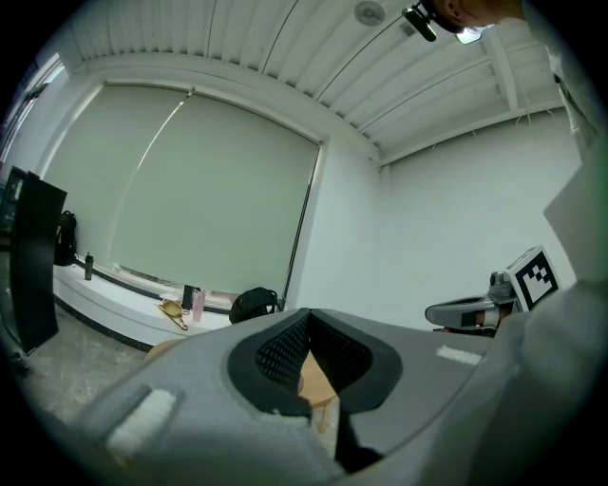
For point (x=289, y=165) and point (x=220, y=202), which is farther from the camera?
=> point (x=289, y=165)
Check whether the distance from the camera to point (x=402, y=262) exceeds 3 feet.
=> yes
does point (x=343, y=110) exceed 2 feet in distance from the camera
=> yes
What's the z-distance of point (x=258, y=131) from the camera?
=> 4.2 feet
how far away is point (x=320, y=245) from the camera in this shot
=> 4.5 feet
